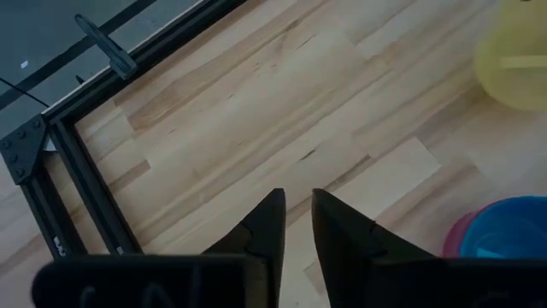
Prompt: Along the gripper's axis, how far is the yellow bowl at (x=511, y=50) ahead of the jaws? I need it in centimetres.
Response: 20 cm.

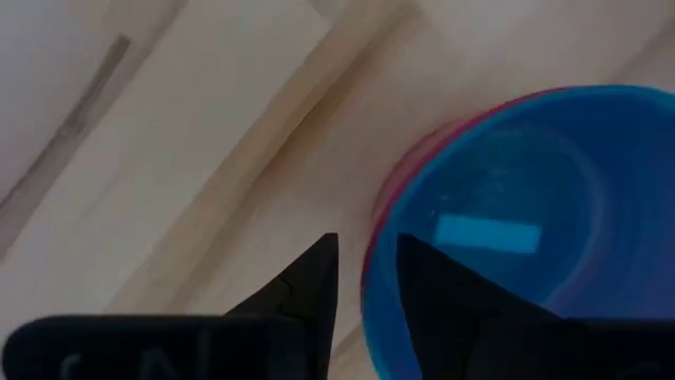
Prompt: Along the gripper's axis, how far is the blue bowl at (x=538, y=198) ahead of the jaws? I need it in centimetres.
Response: 4 cm.

